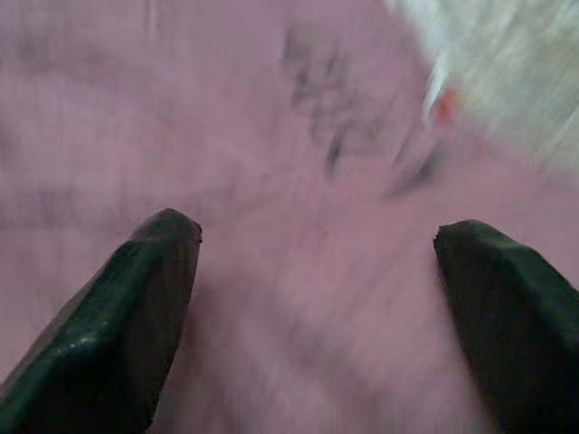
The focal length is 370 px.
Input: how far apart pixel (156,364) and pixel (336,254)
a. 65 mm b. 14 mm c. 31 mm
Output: a
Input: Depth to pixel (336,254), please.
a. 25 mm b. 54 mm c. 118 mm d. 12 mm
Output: c
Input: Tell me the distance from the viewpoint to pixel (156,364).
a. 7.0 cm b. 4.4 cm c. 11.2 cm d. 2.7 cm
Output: a
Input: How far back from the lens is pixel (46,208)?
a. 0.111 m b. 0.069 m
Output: a
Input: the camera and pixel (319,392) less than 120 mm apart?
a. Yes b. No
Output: a
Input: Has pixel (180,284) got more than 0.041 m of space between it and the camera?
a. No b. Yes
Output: b
